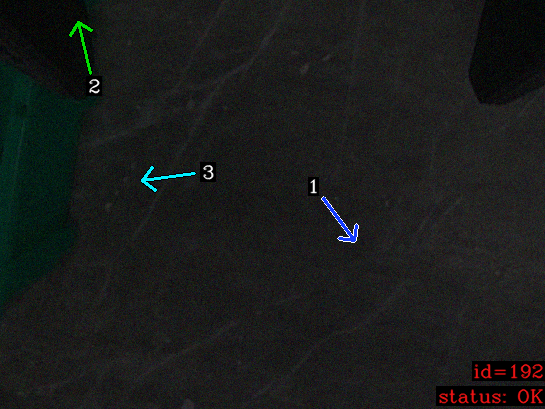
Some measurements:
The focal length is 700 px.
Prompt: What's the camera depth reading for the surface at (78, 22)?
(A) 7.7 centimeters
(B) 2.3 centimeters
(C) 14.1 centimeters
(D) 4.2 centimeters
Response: (C) 14.1 centimeters

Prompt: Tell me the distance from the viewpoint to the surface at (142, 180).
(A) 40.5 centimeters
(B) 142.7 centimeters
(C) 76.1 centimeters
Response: (A) 40.5 centimeters

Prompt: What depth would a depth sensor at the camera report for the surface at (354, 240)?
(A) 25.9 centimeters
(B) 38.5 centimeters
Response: (B) 38.5 centimeters

